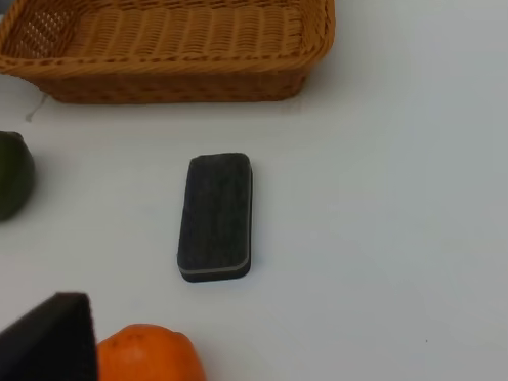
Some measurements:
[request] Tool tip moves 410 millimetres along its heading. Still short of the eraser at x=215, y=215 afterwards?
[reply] No.
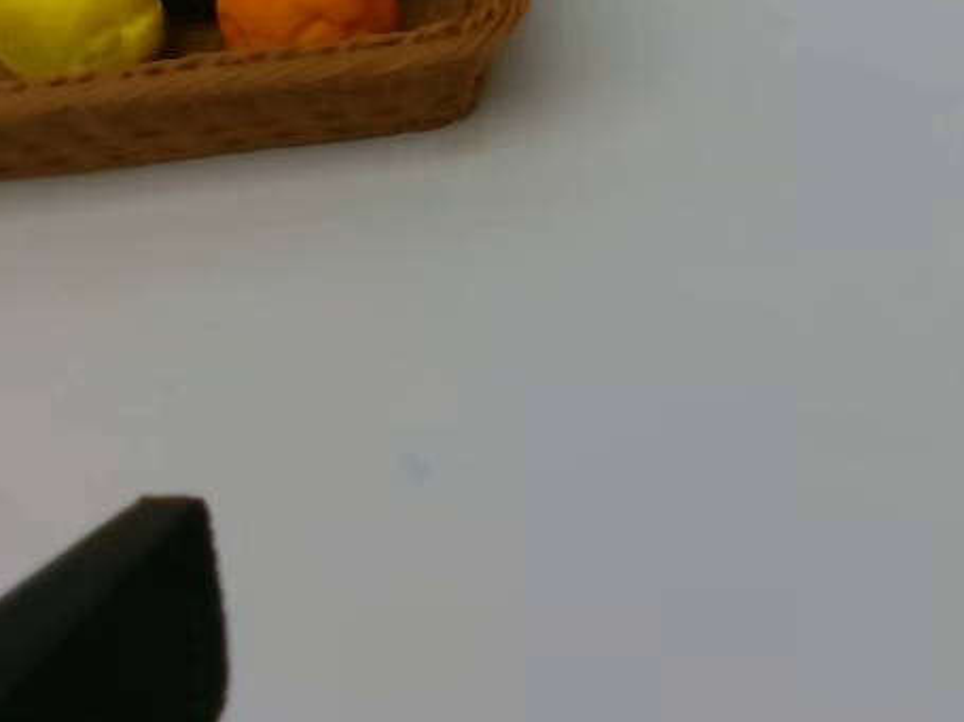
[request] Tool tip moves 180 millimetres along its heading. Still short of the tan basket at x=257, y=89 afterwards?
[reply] Yes.
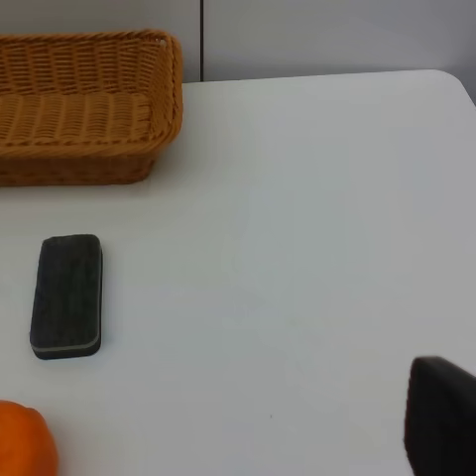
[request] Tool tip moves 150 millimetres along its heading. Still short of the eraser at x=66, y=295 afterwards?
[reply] Yes.
